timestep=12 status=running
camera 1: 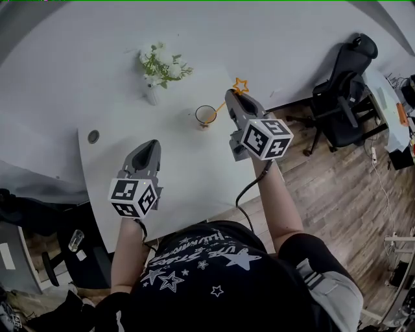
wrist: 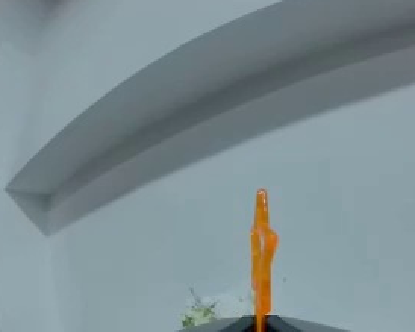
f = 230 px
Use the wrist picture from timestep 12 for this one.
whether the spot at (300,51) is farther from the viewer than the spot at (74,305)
No
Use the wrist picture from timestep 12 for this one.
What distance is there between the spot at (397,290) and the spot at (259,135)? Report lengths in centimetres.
39.3
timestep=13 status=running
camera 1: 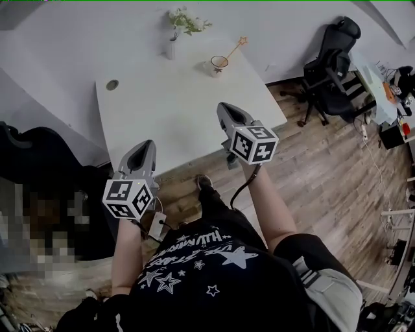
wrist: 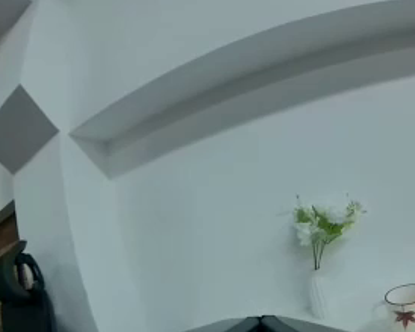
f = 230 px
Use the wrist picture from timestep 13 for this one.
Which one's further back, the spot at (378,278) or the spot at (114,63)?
spot at (114,63)
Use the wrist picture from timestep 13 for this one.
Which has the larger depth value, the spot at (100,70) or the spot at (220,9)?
spot at (100,70)
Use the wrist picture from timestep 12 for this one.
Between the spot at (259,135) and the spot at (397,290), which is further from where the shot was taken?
spot at (259,135)
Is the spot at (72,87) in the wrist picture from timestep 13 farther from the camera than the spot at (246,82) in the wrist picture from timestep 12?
Yes
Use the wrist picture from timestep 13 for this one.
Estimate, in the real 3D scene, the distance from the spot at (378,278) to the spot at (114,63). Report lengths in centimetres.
100.2
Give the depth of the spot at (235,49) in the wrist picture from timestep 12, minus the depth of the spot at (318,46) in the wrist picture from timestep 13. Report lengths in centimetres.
-15.3
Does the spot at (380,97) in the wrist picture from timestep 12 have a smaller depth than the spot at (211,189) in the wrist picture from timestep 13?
Yes
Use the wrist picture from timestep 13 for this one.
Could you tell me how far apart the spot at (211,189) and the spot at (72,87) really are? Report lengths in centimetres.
61.8
